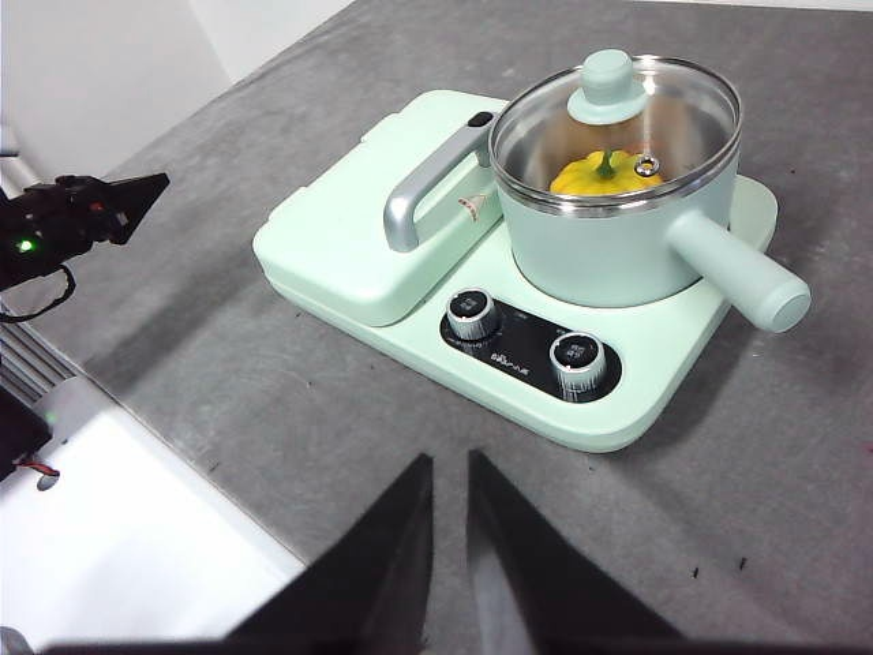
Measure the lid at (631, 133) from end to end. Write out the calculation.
True size ~ 15.2 cm
Edge pixels: (491, 133), (738, 133)
Apparent size = 738 - 491 = 247 px
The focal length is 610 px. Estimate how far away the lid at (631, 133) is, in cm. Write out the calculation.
Distance = focal length * true size / apparent size = 610 * 15.2 / 247 = 37.5 cm
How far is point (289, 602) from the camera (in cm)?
7.3
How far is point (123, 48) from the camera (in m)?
1.36
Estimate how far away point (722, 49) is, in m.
0.68
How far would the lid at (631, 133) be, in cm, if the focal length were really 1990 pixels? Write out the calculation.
Distance = focal length * true size / apparent size = 1990 * 15.2 / 247 = 122.5 cm
